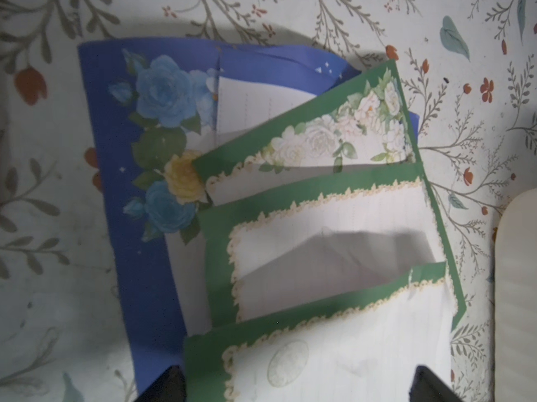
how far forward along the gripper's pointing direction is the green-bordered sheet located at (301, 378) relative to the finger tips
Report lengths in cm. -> 1.3 cm.
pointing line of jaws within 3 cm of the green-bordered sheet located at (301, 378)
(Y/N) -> Y.
